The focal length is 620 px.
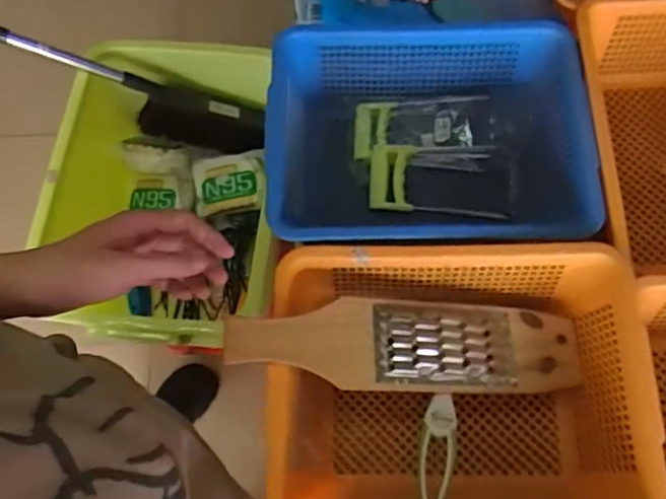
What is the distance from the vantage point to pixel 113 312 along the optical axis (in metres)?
0.912

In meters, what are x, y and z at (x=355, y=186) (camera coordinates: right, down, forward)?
(0.030, -0.084, 0.822)

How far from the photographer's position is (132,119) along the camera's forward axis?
1160 millimetres

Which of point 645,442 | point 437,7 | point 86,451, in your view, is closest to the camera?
point 86,451

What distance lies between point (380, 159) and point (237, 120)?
0.463 m

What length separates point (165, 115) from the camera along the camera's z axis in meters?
1.161

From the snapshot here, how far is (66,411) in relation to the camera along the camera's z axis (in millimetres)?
380

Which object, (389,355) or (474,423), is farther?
(474,423)

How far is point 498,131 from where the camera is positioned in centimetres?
82.1

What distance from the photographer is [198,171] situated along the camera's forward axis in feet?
3.984

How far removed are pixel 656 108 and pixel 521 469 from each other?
1.708ft

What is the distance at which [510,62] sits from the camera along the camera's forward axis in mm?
800

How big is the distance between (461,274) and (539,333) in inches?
4.35

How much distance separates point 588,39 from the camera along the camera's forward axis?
2.592 feet

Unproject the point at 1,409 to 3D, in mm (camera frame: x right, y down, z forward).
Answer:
(-183, 88, 343)

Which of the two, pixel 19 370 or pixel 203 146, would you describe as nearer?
pixel 19 370

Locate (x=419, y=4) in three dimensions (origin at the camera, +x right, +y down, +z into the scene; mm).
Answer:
(121, -343, 868)

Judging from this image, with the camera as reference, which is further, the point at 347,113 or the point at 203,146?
the point at 203,146

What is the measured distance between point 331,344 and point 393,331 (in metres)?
0.068

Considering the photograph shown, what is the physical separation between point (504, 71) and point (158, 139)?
2.217 ft

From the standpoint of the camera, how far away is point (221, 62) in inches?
43.55

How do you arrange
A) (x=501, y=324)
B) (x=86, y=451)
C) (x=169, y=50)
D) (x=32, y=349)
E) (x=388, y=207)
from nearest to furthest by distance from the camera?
(x=86, y=451)
(x=32, y=349)
(x=501, y=324)
(x=388, y=207)
(x=169, y=50)

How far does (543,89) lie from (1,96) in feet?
5.235
